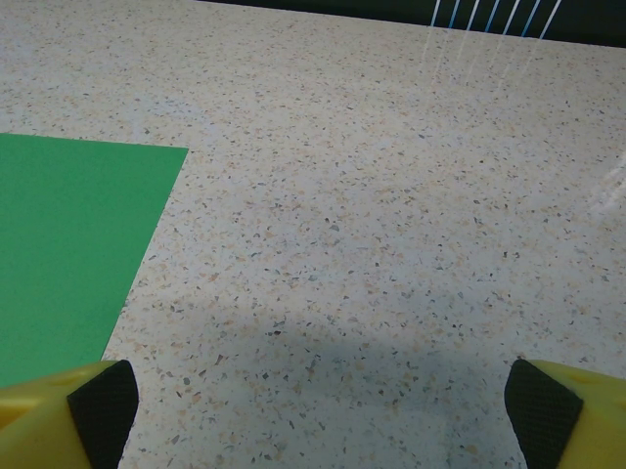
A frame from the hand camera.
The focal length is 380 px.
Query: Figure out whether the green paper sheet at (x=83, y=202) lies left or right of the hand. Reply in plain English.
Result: I'm going with left.
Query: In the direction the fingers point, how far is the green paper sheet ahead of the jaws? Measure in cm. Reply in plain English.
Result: 13.7 centimetres forward.
